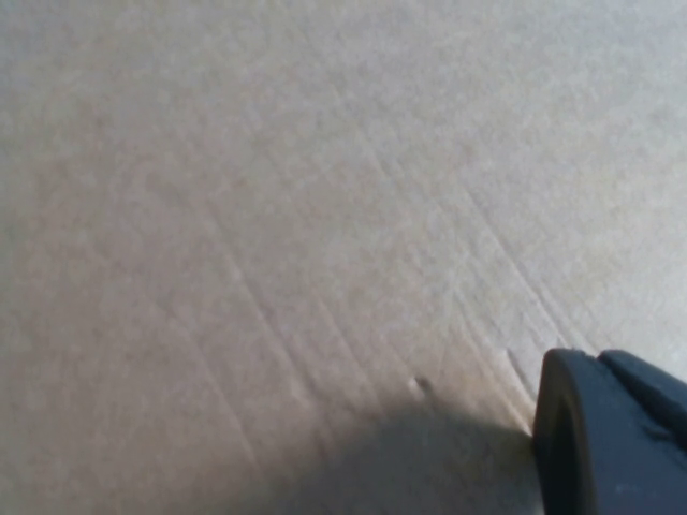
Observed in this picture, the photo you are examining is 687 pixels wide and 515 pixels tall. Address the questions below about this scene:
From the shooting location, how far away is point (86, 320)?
12.6cm

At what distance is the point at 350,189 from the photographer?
0.159 metres

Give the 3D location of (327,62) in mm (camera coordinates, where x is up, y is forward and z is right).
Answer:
(55, 178, -5)

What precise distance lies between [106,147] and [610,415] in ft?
0.377

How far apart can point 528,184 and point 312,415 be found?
0.089 m

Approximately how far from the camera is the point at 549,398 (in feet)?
0.365

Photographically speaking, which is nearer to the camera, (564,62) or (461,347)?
(461,347)

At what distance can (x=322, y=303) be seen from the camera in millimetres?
142

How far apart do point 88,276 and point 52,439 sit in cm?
3.2

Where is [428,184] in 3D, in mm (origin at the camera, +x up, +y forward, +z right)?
(21, 167, 21)

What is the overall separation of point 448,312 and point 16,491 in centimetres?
9.2

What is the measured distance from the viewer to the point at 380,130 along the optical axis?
171mm

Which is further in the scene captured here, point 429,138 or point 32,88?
point 429,138

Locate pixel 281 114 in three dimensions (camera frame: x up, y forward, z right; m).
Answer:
(0.038, 0.164, -0.016)

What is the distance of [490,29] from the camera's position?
8.04 inches

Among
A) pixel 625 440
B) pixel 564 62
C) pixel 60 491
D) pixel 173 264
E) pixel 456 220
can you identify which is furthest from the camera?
pixel 564 62

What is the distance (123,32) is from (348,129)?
0.060 meters

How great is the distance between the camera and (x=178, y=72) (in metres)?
0.162

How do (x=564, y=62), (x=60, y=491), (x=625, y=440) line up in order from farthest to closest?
(x=564, y=62) > (x=60, y=491) > (x=625, y=440)

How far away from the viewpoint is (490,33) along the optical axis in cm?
20.3

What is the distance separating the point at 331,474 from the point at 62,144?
3.56 inches

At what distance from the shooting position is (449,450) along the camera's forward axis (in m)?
0.133

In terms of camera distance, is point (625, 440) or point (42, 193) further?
point (42, 193)
